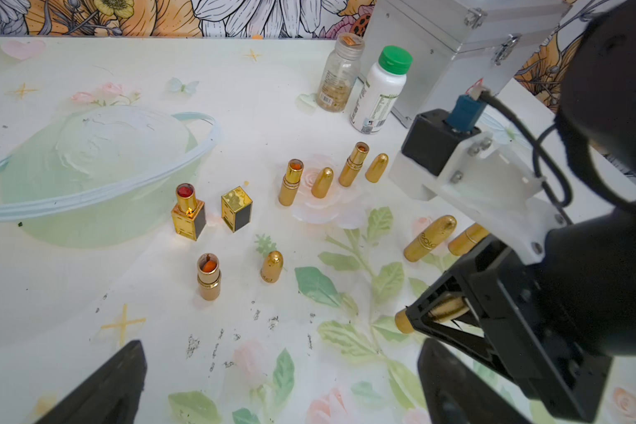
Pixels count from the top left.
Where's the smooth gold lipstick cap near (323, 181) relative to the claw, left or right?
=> Right.
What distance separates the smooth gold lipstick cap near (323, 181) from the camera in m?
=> 0.329 meters.
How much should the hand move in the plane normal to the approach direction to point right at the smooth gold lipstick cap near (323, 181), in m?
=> 0.044 meters right / 0.044 meters down.
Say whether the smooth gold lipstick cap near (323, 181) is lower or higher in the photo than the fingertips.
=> Higher.
